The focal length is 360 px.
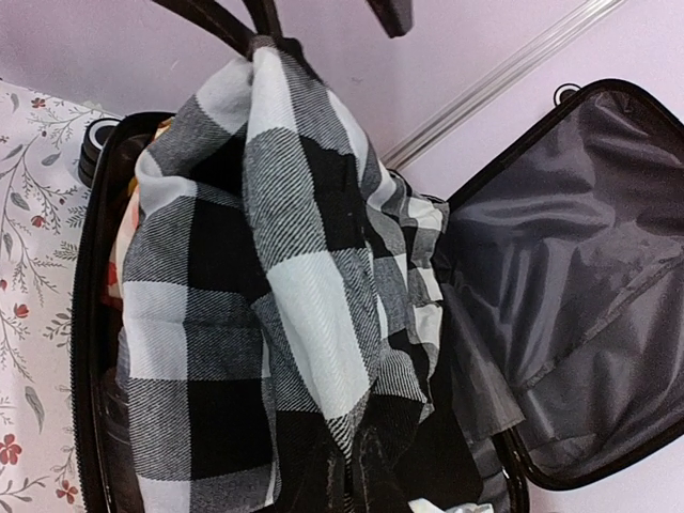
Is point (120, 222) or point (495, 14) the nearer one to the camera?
point (120, 222)

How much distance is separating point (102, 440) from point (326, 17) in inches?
19.10

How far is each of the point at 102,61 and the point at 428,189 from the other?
0.561m

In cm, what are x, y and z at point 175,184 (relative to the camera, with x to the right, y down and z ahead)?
(-6.6, -2.8, 13.1)

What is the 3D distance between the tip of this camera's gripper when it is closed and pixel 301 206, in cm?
6.6

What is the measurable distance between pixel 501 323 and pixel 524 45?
0.473 metres

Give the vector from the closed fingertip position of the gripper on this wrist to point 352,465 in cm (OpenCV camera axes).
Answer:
(0.1, -0.4, -1.9)

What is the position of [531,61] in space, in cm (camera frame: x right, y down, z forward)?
(33.2, -34.2, 52.3)

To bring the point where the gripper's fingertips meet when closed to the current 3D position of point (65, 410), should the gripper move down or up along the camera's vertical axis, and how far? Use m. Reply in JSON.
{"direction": "down", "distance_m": 0.053}

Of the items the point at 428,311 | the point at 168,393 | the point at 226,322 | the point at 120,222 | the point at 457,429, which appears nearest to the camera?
the point at 168,393

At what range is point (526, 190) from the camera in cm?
46.1

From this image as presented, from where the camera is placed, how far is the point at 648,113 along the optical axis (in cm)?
33.2

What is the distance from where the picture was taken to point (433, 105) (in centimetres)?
59.9

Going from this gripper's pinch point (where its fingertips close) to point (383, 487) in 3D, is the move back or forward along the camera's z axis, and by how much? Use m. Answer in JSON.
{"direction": "back", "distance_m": 0.031}

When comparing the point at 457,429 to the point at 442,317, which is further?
the point at 442,317

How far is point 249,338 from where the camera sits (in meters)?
0.144

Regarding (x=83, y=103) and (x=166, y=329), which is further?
(x=83, y=103)

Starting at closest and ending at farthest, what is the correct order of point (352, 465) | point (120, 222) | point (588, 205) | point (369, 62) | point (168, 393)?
point (352, 465), point (168, 393), point (120, 222), point (588, 205), point (369, 62)

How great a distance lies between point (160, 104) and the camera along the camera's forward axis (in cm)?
42.9

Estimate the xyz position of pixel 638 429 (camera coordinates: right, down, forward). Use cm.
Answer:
(35.3, 20.9, 30.1)

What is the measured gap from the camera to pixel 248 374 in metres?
0.140

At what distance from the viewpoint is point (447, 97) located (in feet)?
1.934

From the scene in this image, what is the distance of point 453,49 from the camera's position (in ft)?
1.632

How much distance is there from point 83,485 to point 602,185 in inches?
23.09

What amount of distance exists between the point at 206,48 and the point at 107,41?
12.9 centimetres

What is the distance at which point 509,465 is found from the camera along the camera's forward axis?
342 mm

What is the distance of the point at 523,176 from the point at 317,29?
1.118 ft
